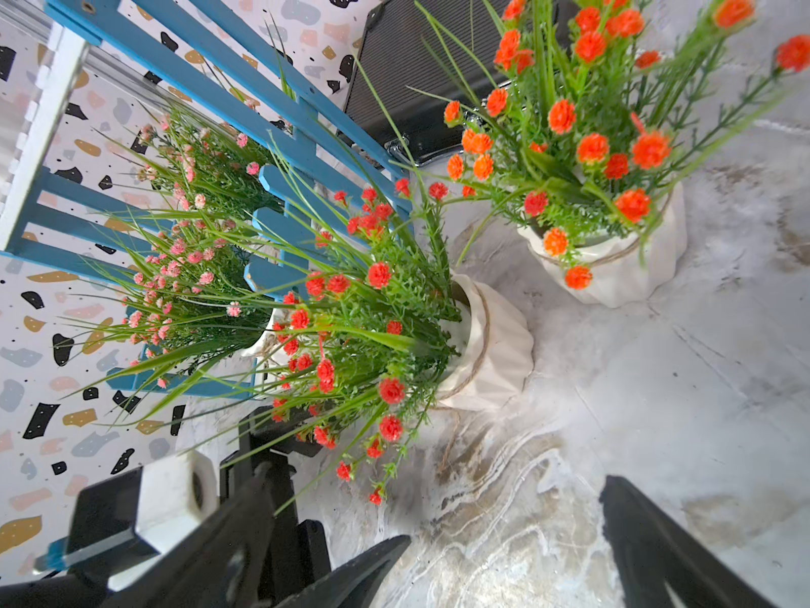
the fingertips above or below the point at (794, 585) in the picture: Above.
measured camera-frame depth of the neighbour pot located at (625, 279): 201 mm.
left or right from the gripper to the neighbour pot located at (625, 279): Right.
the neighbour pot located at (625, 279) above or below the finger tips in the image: Above.
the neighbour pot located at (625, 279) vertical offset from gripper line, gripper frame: Up: 9 mm.
